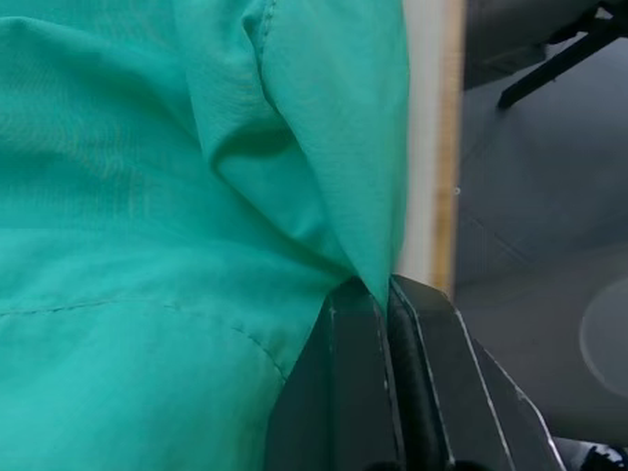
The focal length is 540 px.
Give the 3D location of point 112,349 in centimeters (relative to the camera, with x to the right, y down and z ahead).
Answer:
(-2.8, 1.6, 7.5)

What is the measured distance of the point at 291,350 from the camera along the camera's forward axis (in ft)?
0.282

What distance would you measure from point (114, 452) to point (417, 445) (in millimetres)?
36

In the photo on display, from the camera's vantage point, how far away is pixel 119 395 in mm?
68

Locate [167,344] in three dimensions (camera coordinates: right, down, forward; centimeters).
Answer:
(-2.1, 1.5, 7.6)

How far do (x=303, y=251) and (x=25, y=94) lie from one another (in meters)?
0.059

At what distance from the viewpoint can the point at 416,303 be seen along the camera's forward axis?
7.8 centimetres

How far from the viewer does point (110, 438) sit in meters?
0.063

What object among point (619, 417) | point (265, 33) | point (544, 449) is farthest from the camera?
point (619, 417)

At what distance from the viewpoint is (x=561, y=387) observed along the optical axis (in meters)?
0.265

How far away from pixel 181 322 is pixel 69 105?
5.1cm

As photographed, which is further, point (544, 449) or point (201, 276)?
point (201, 276)

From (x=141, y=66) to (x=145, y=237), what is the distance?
0.032 meters

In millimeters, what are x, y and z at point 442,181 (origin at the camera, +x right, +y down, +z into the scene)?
(26, -11, 109)

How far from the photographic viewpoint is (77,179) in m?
0.101

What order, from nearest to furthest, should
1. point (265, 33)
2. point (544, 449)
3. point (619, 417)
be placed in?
point (544, 449) → point (265, 33) → point (619, 417)

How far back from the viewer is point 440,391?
2.55 inches

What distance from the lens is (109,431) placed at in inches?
2.52

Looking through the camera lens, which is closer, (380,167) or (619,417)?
(380,167)

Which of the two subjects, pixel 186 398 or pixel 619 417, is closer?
pixel 186 398

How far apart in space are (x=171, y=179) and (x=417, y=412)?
6.4 cm

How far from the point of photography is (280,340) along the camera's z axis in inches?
3.39
